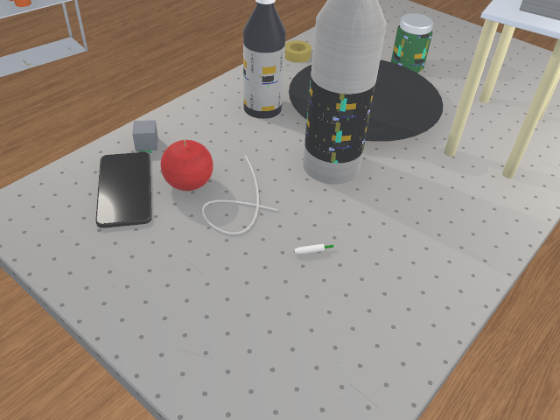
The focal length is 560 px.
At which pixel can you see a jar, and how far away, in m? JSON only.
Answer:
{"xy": [412, 41], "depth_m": 1.014}

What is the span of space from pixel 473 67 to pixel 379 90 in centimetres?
24.9

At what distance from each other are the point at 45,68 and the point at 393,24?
1.86m

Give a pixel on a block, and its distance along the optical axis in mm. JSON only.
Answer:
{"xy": [145, 135], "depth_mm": 842}

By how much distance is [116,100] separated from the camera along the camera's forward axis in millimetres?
2359

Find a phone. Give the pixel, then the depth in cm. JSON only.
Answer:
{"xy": [124, 190], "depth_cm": 78.3}

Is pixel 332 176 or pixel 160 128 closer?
pixel 332 176

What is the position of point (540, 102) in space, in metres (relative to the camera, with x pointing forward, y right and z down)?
(0.758, 0.355, -0.146)

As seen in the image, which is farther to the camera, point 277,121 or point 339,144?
point 277,121

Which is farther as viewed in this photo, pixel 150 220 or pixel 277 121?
pixel 277 121

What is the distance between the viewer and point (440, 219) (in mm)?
780

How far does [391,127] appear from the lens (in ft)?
3.03

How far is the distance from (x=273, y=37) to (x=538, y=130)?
1.576 feet

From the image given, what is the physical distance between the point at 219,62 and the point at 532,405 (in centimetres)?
193.4

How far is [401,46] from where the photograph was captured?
103.2cm

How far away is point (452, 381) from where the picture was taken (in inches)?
57.99

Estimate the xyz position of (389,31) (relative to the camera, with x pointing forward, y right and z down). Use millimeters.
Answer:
(1194, 236, -385)

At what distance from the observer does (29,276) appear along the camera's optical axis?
676 mm

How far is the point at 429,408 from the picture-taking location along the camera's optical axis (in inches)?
55.77

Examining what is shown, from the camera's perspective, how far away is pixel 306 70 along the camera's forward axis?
3.366 ft
